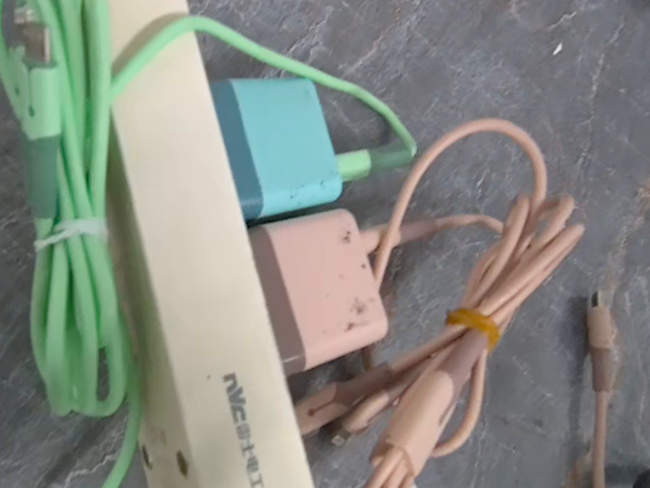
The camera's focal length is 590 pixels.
| distance the power strip at (236, 378) to point (334, 316) (cm) | 4 |
| camera depth of the power strip at (236, 378) (cm) | 13 |
| sensor-to-point (179, 185) distance (cm) | 13 |
| lens-to-point (344, 0) distance (cm) | 25 |
| distance camera to point (214, 255) (cm) | 13 |
| nearer item, point (86, 11) vs point (106, 425) | point (86, 11) |
